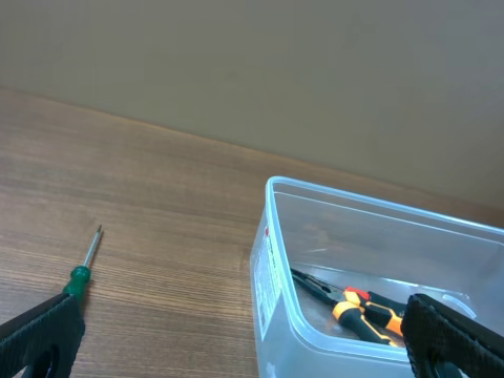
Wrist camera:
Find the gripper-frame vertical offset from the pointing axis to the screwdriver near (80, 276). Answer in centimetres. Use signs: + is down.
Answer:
11.2
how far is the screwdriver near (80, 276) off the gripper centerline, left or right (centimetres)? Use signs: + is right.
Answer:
-13.3
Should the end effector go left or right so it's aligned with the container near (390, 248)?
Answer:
right
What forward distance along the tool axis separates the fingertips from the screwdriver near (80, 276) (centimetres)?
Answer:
14.5
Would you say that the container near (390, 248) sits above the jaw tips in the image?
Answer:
yes
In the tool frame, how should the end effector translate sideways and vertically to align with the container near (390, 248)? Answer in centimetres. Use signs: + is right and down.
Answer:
[16.5, 15.7]
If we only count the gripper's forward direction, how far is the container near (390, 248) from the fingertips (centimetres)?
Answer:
24.7
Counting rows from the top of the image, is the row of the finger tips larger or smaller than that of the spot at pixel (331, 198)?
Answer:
larger
